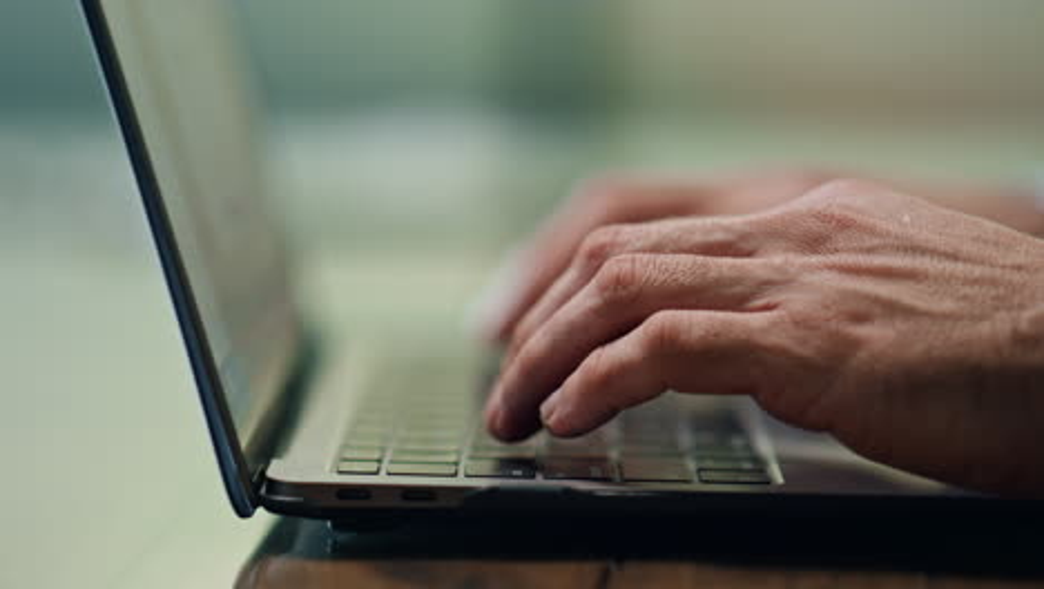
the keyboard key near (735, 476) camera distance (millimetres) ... 397
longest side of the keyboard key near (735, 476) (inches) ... 0.7
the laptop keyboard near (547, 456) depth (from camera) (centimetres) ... 41.4
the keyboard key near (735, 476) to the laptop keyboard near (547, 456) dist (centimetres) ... 4.8
